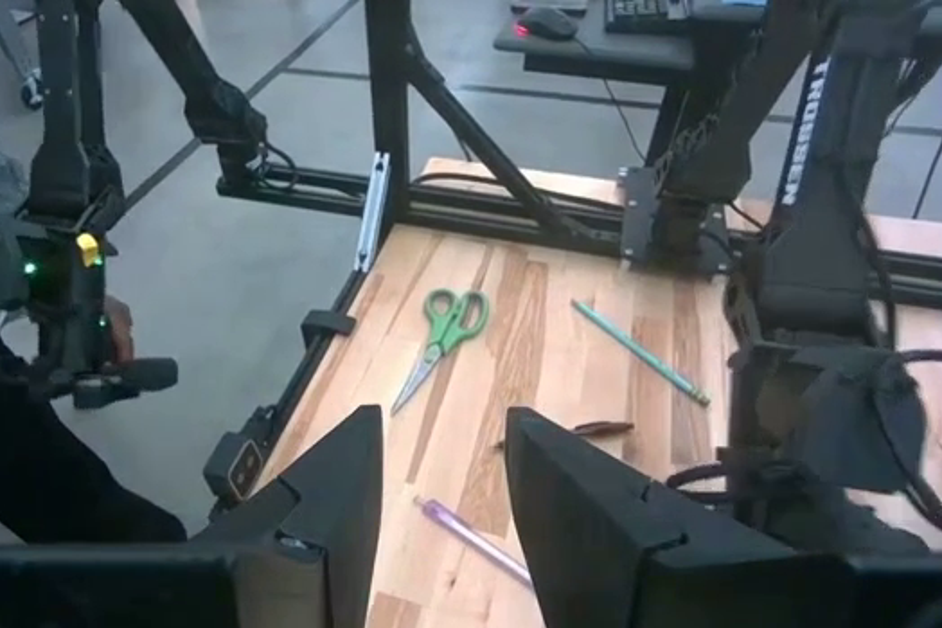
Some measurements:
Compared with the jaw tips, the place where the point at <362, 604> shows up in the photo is lower.
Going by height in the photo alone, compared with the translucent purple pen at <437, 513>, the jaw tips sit higher.
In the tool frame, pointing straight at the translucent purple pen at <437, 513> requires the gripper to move down.
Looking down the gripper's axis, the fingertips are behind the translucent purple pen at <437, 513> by 13 in.
